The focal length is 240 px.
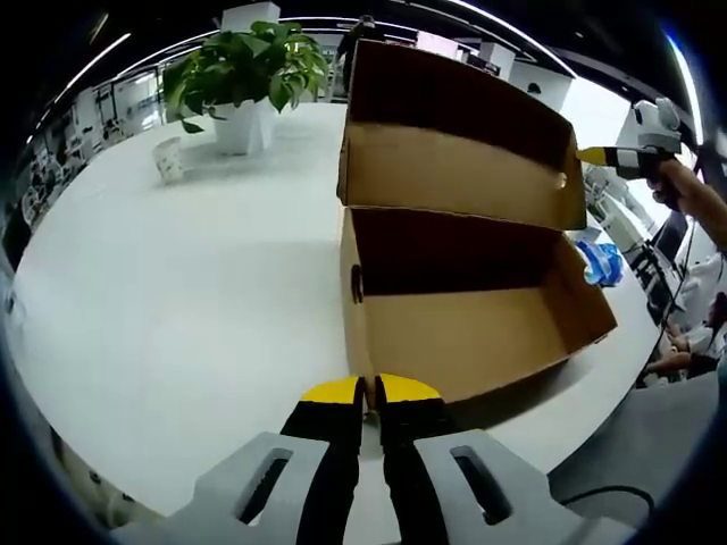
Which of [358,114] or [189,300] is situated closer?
[358,114]

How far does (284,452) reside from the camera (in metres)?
0.053

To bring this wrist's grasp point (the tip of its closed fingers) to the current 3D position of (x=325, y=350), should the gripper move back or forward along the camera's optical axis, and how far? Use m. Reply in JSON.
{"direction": "forward", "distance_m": 0.081}

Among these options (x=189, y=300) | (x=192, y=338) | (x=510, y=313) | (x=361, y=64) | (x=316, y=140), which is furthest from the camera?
(x=316, y=140)

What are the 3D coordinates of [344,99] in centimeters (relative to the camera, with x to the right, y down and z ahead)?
(-32.6, -207.0, 236.0)

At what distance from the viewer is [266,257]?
0.261 metres

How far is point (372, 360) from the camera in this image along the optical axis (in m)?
0.196

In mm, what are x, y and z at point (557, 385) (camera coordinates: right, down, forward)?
(228, 142, 203)

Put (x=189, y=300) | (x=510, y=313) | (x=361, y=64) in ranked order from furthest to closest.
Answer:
(x=510, y=313) → (x=189, y=300) → (x=361, y=64)

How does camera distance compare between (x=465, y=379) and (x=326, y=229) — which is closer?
(x=465, y=379)

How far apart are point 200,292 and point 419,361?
0.783ft

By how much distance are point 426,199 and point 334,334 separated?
156 mm

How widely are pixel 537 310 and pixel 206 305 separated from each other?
0.393 meters

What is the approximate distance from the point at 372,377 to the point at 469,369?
133 mm

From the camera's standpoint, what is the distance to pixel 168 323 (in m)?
0.183

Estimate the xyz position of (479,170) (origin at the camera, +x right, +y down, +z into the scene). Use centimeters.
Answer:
(11.6, -10.6, 22.3)

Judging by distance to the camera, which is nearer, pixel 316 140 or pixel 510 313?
pixel 510 313

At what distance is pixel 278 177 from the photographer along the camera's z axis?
1.240 ft

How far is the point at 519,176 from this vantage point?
23.8cm

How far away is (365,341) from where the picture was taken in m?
0.123

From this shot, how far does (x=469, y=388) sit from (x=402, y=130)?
0.813 feet

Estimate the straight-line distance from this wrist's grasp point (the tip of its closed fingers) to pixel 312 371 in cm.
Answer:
9.0

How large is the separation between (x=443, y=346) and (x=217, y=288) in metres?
0.241

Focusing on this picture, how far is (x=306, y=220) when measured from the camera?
31.2cm

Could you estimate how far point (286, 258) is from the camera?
26.6 centimetres

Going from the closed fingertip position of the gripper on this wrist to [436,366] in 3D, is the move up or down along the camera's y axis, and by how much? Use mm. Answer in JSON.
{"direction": "down", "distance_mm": 35}

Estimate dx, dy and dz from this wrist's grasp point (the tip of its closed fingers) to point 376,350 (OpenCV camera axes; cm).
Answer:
(0.7, 1.9, 7.7)
